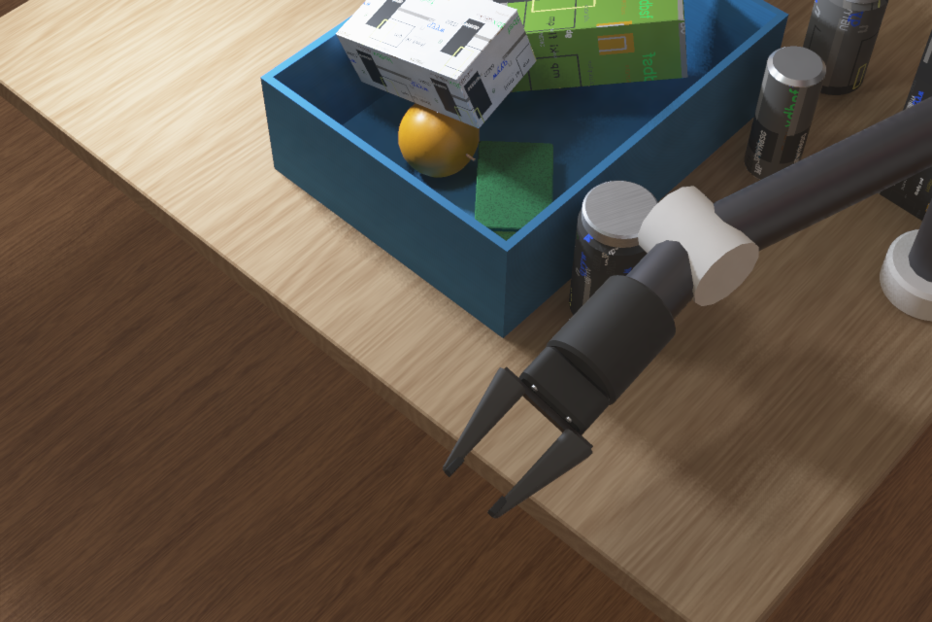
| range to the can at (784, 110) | 125 centimeters |
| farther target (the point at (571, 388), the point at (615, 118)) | the point at (615, 118) |
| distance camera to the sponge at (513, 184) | 128 centimeters |
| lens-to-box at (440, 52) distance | 120 centimeters |
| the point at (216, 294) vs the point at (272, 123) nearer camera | the point at (272, 123) |
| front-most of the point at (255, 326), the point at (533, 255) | the point at (533, 255) |
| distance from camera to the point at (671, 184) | 131 centimeters |
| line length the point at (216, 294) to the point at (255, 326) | 9 centimeters |
